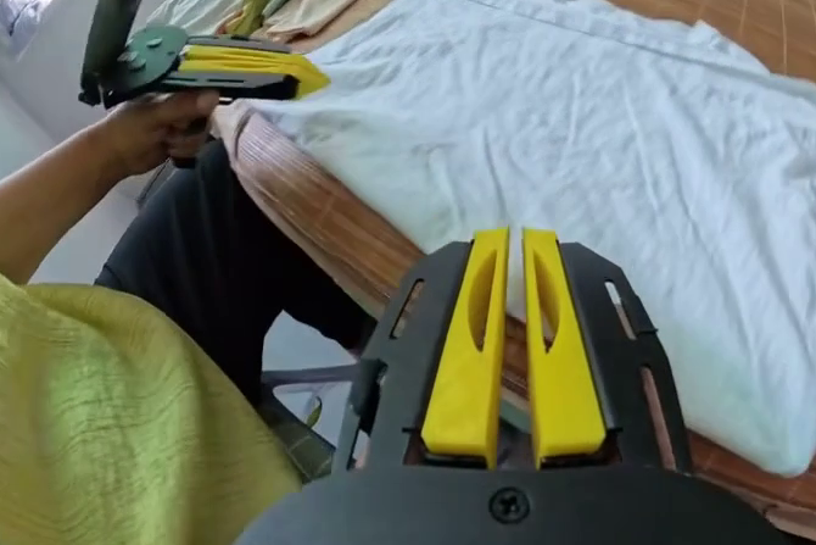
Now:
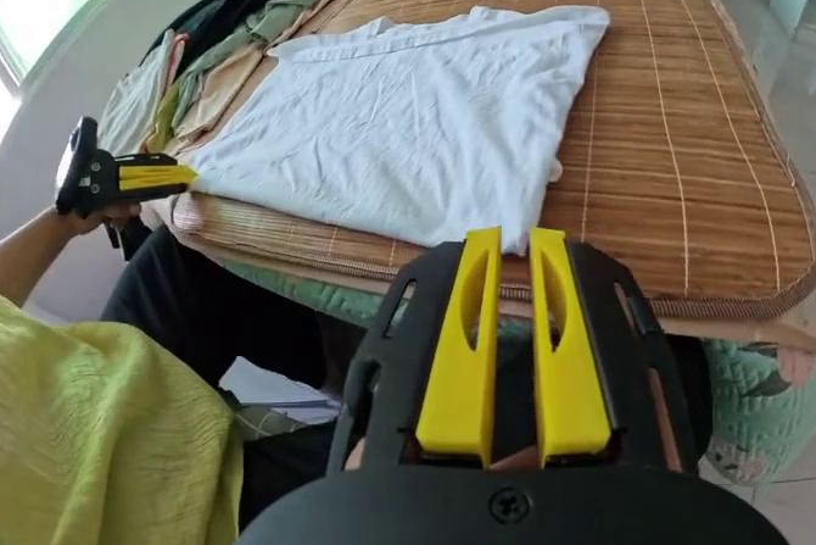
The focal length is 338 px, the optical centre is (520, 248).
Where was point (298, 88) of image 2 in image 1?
[450, 30]
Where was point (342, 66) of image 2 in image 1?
[517, 24]
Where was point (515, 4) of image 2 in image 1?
[741, 38]
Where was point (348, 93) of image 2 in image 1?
[529, 70]
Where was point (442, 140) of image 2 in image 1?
[697, 245]
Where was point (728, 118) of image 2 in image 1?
out of view
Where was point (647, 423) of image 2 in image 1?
on the gripper
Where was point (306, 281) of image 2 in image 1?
hidden
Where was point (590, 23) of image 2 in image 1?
out of view
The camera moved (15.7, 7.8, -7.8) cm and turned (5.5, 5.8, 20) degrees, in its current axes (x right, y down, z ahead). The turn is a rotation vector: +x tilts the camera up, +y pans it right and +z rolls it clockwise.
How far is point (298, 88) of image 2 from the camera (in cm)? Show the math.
In image 1: (450, 30)
Lens distortion: too large to triangulate
Estimated depth ≈ 44.4 cm
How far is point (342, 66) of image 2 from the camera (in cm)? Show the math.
In image 1: (517, 24)
Lens distortion: too large to triangulate
Estimated depth ≈ 45.0 cm
